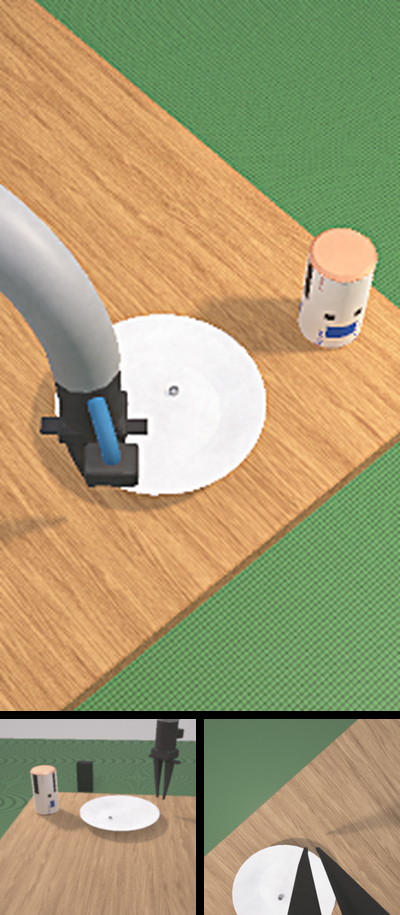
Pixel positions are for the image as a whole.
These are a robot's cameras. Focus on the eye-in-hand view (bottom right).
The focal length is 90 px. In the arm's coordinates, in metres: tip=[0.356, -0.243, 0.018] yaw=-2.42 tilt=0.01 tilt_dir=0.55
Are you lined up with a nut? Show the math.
Nut: pixel (280, 898)
Where the gripper would land: (309, 840)
Gap right in the picture ≈ -0.062 m
Gap up in the picture ≈ -0.129 m
Picture right, in the arm's axes = (cos(yaw), sin(yaw)) = (cos(-2.42), sin(-2.42)) = (-0.751, -0.661)
Picture up, in the arm's axes = (-sin(yaw), cos(yaw)) = (0.661, -0.751)
Move = gap right · picture right + gap up · picture up = -0.062 · (-0.751, -0.661) + (-0.129) · (0.661, -0.751) = (-0.039, 0.138) m
New position = tip + move = (0.356, -0.243) + (-0.039, 0.138) = (0.317, -0.105) m
Distance to move = √((-0.039)² + 0.138²) = 0.143 m
Lined up (within 0.02 m)? 0.143 ≥ 0.02, so no
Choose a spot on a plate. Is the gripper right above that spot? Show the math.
Plate: pixel (276, 880)
Where the gripper would land: (309, 840)
Gap right in the picture ≈ -0.071 m
Gap up in the picture ≈ -0.090 m
Picture right, in the arm's axes = (cos(yaw), sin(yaw)) = (cos(-2.42), sin(-2.42)) = (-0.751, -0.661)
Picture up, in the arm's axes = (-sin(yaw), cos(yaw)) = (0.661, -0.751)
Move = gap right · picture right + gap up · picture up = -0.071 · (-0.751, -0.661) + (-0.090) · (0.661, -0.751) = (-0.006, 0.115) m
New position = tip + move = (0.356, -0.243) + (-0.006, 0.115) = (0.350, -0.128) m
Distance to move = √((-0.006)² + 0.115²) = 0.115 m
Lined up (within 0.02 m)? 0.115 ≥ 0.02, so no
